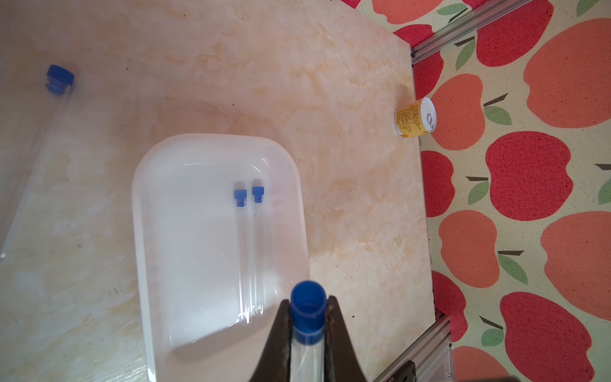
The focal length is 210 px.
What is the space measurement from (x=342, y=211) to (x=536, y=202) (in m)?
0.445

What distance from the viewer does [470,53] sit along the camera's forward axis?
55.2 centimetres

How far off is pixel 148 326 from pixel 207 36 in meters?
0.303

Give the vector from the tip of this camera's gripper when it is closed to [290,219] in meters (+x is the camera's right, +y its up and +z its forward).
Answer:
(-0.014, 0.012, 0.179)

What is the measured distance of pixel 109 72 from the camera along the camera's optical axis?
8.48 inches

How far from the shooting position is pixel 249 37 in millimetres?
309

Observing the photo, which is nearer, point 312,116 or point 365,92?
point 312,116

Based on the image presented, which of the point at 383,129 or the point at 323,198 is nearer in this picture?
the point at 323,198

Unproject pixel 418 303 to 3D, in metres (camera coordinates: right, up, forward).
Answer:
(0.290, -0.270, 0.528)

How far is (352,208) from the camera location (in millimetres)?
411

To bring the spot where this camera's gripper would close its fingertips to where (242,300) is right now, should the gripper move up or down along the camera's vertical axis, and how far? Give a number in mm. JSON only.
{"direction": "down", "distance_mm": 85}

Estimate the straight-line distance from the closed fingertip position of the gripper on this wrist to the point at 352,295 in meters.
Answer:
0.342

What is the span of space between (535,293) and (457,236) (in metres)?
0.174

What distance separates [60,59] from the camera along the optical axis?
7.71 inches

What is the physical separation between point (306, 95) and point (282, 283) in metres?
0.282

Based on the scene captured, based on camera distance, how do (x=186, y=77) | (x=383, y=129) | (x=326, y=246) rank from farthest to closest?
(x=383, y=129) > (x=326, y=246) > (x=186, y=77)

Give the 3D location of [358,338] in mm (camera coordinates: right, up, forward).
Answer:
(105, -263, 396)

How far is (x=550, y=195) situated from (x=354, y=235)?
431 millimetres

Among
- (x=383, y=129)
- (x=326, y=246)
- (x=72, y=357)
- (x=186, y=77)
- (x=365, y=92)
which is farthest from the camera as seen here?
(x=383, y=129)

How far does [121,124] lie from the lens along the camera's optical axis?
218 millimetres

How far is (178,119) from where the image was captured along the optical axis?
0.249 metres

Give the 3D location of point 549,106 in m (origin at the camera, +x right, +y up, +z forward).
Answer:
(0.521, 0.159, 0.448)

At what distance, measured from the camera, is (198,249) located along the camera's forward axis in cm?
24.9

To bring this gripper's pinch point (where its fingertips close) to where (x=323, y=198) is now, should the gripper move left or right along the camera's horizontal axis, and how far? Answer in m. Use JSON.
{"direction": "right", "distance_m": 0.039}

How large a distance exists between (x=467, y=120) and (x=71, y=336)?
0.798 meters

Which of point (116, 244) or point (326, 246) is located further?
point (326, 246)

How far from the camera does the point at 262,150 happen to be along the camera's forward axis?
0.253m
